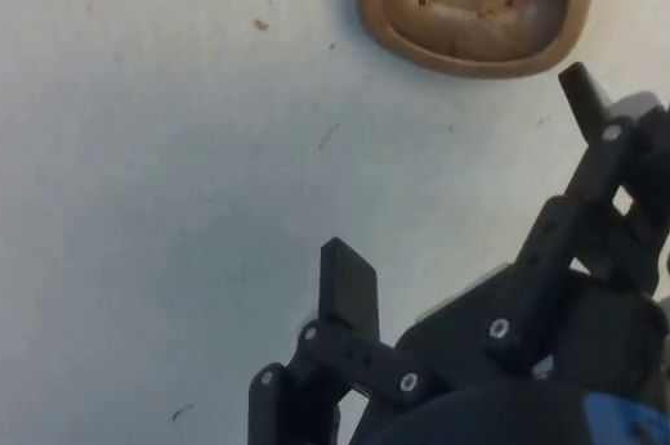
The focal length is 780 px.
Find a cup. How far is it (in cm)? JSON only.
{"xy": [478, 12], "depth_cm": 27.1}
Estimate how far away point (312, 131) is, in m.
0.306
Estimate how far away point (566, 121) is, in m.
0.302
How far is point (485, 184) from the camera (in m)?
0.320
